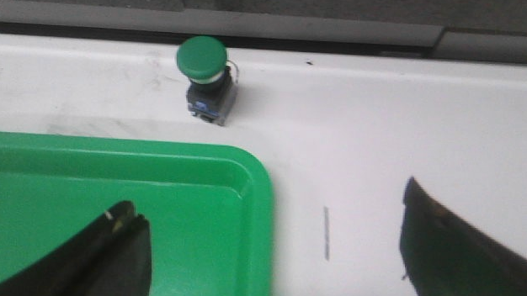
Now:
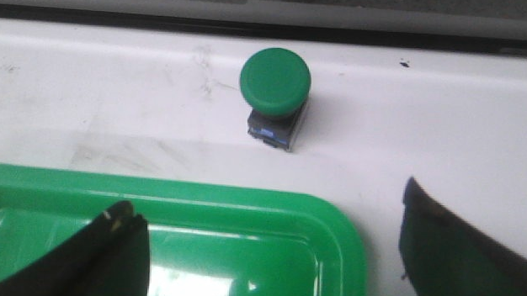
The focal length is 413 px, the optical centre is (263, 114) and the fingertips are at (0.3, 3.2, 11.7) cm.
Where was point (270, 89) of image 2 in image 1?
[198, 61]
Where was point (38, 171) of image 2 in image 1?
[21, 135]
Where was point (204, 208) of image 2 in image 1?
[153, 160]
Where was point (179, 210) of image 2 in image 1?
[134, 163]
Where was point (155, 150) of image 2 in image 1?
[113, 127]
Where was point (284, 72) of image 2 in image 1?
[208, 51]
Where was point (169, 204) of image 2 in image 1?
[125, 157]
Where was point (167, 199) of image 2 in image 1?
[123, 153]
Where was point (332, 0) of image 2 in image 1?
[245, 8]
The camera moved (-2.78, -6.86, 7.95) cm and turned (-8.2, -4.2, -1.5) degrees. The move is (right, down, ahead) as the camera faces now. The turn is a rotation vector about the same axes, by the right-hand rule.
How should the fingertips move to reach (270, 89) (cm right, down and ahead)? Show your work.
Same point in image 1: (198, 61)
Lens distortion: small
Without the rotation = (198, 61) rotated by (8.2, 4.2, 1.5) degrees = (230, -1)
Parallax in y = -1 - 89 = -90 px
Pixels from centre = -1 - 114 = -115 px
Depth = (focal length × move down - pixels from centre × move ahead) / parallax = (413 × (-6.86) - (-115) × 7.95) / (-90) = (-2833.18 - (-914.25)) / (-90) = -1918.93 / (-90) = 21.3 cm
Right of the camera = (x - centre x) × depth / focal length = (270 - 263) × 21.3 / 413 = 0.4 cm
Down from the camera = (y - centre y) × depth / focal length = (89 - 114) × 21.3 / 413 = -1.3 cm
Offset = (right, down, depth) - fingertips = (0.4, -1.3, 21.3) - (0.3, 3.2, 11.7) = (0.1, -4.5, 9.6) cm
Would the fingertips close on that exact spot? no
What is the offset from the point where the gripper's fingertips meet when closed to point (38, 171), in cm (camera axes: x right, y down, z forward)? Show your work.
Same point in image 1: (21, 135)
Lens distortion: small
Without the rotation = (21, 135) rotated by (8.2, 4.2, 1.5) degrees = (60, 70)
Parallax in y = 70 - 171 = -101 px
Pixels from centre = 70 - 114 = -44 px
Depth = (focal length × move down - pixels from centre × move ahead) / parallax = (413 × (-6.86) - (-44) × 7.95) / (-101) = (-2833.18 - (-349.8)) / (-101) = -2483.38 / (-101) = 24.6 cm
Right of the camera ≈ -13.2 cm
Down from the camera ≈ 3.3 cm
Offset = (right, down, depth) - fingertips = (-13.2, 3.3, 24.6) - (0.3, 3.2, 11.7) = (-13.5, 0.1, 12.9) cm
Would the fingertips close on that exact spot? no
